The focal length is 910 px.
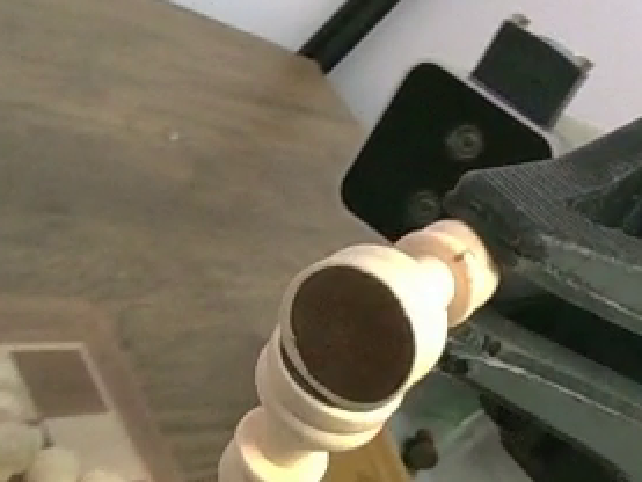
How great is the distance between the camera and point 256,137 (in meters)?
0.70

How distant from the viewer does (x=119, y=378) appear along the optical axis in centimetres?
38.5

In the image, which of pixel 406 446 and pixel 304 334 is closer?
pixel 304 334

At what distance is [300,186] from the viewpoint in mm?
699

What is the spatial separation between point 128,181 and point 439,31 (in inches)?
18.74

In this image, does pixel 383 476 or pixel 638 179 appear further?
pixel 383 476

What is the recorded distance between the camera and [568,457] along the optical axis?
0.17 meters

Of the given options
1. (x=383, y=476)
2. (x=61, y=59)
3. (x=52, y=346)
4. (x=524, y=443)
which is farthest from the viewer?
(x=61, y=59)

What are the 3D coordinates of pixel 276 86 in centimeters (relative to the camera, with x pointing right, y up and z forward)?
(-3.6, 13.5, 81.2)

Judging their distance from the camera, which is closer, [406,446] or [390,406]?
[390,406]

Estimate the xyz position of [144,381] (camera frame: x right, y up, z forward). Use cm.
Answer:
(-7.7, -6.3, 43.3)

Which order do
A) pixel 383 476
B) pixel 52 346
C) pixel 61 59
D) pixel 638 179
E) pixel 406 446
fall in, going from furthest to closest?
pixel 61 59
pixel 406 446
pixel 383 476
pixel 52 346
pixel 638 179

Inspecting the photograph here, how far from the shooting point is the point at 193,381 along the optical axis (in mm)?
458

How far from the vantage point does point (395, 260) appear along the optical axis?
3.52 inches

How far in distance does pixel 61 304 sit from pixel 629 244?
0.32m

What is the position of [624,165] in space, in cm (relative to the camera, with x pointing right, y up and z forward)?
(4.9, 1.2, 14.0)

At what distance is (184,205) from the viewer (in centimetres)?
56.4

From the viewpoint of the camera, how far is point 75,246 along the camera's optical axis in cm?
46.7

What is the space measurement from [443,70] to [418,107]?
10 millimetres

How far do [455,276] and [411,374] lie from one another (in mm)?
15

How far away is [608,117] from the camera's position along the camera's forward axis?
0.81m

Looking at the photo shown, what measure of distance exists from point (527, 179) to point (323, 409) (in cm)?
4.4

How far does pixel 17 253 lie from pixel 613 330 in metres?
0.36
